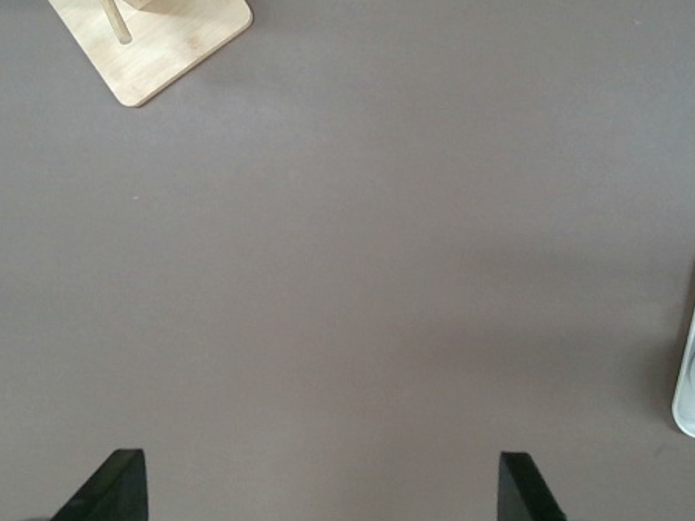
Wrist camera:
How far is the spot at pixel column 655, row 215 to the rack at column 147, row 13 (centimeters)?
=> 55.3
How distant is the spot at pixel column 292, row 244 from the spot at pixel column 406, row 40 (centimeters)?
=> 23.5
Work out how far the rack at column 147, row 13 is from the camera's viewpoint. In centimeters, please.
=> 59.2
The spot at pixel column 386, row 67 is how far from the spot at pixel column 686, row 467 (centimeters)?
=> 54.0
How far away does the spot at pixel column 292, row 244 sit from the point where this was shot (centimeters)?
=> 62.6
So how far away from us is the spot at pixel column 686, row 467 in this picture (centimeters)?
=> 64.5
